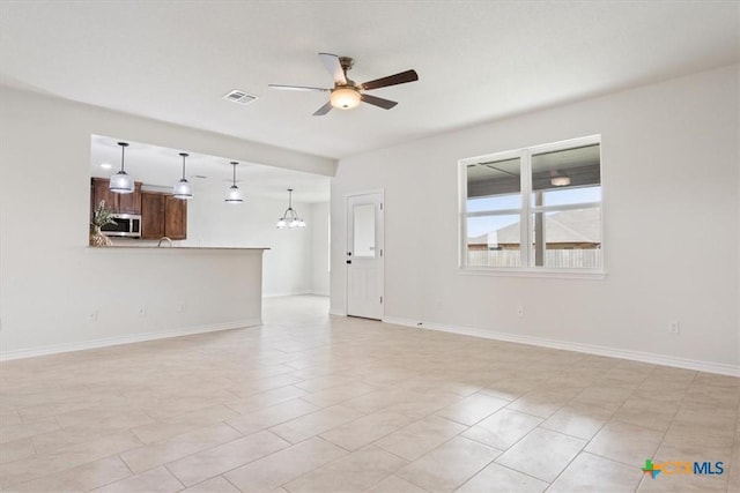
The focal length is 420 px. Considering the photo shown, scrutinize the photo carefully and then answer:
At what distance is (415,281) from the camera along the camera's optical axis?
607 cm

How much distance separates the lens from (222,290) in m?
5.82

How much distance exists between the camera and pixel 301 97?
14.4 ft

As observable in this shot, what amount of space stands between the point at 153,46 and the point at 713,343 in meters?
5.42

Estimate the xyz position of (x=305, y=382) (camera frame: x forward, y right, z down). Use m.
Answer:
(3.37, -0.52, 1.10)

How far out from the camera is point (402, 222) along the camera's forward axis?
6270 mm

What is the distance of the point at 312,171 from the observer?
7043 mm

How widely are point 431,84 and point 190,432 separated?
11.6 ft

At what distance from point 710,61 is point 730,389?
274 cm

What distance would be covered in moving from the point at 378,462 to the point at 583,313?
10.9ft

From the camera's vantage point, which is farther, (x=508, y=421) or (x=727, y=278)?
(x=727, y=278)

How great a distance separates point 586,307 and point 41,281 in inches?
226

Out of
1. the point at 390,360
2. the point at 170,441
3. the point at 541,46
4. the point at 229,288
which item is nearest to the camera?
the point at 170,441

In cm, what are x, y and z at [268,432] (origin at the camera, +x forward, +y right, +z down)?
(243, -59, 109)

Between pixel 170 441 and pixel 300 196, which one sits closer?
pixel 170 441

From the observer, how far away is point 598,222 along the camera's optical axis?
4512 millimetres

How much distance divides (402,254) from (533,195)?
2.06 meters

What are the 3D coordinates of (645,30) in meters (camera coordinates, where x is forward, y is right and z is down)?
(3.07, 2.04, -1.60)

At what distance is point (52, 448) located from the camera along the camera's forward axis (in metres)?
2.22

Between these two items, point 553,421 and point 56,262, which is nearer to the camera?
point 553,421

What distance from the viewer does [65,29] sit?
120 inches

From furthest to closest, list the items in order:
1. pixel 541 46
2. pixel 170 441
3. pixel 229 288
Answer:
pixel 229 288
pixel 541 46
pixel 170 441

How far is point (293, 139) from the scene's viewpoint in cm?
600
